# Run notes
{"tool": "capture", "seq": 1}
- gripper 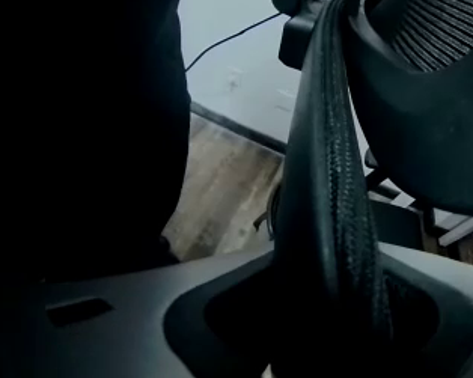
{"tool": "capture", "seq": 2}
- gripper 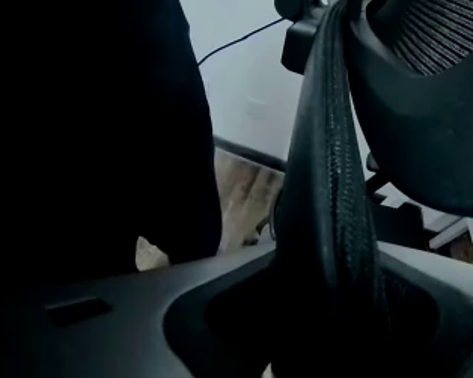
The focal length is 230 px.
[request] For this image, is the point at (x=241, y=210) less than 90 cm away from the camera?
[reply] No.
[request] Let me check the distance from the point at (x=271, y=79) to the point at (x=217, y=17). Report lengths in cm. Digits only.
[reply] 34.4
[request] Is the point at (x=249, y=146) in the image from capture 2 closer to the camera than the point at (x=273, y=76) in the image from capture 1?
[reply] No.
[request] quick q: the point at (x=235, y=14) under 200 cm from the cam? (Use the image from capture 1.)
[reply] Yes.
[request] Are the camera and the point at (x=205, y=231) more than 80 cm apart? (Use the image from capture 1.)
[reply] Yes.
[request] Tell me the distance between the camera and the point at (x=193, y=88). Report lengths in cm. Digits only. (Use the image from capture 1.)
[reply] 130.1
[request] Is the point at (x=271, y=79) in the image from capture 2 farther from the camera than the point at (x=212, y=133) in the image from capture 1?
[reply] No.
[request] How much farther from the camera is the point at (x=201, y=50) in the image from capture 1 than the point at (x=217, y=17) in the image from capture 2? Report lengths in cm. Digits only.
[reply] 29.3
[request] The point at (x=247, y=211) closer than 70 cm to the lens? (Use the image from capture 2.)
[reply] No.
